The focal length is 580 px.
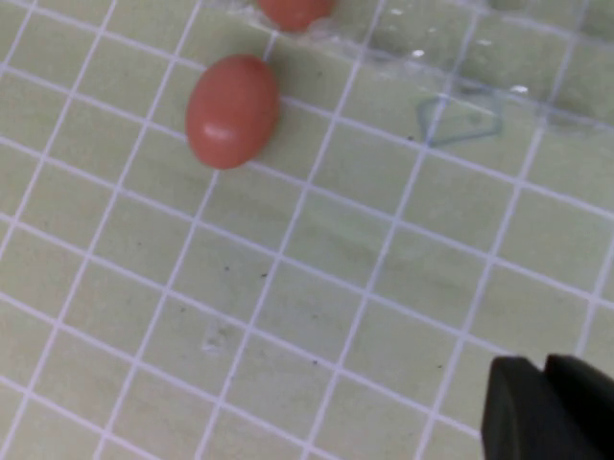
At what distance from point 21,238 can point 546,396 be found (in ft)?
0.98

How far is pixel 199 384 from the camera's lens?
297 mm

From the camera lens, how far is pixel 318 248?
296 mm

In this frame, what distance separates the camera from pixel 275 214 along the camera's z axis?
302 mm

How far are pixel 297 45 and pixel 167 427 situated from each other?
0.694 ft

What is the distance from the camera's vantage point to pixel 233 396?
294 mm

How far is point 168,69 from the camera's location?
32.2 centimetres

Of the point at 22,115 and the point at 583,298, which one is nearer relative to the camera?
the point at 583,298

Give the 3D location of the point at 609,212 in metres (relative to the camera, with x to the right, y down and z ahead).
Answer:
(0.145, -0.014, 0.280)

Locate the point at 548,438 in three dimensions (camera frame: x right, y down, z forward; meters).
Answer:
(0.035, 0.028, 0.085)

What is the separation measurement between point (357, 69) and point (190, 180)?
0.11 m

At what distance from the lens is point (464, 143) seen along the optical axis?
294mm

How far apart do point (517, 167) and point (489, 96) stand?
39 millimetres

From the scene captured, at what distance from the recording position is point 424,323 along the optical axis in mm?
284

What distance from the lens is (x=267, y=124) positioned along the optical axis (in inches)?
11.20

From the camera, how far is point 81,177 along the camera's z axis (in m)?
0.32

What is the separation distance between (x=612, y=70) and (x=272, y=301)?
0.669 ft

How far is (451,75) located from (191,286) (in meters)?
0.17

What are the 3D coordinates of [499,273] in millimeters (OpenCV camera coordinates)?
(94, 15, 282)
